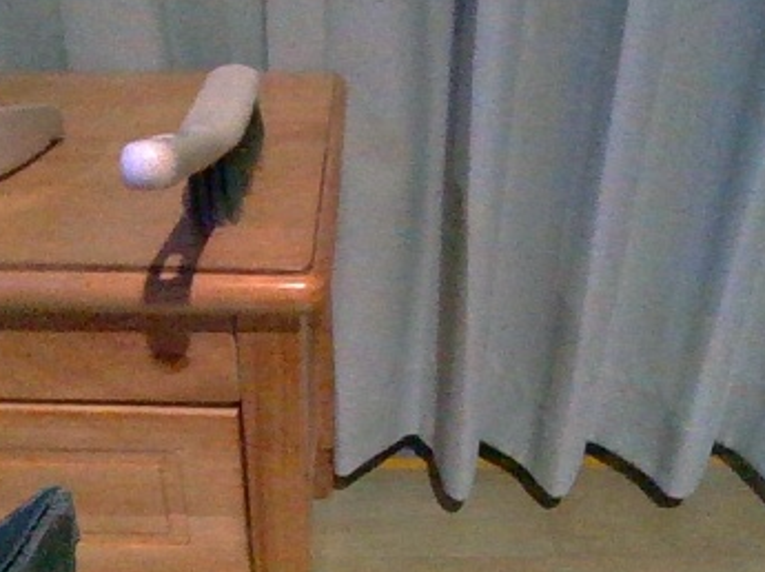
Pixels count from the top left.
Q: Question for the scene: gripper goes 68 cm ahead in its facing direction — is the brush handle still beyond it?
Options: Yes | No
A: No
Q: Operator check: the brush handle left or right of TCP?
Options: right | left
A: left
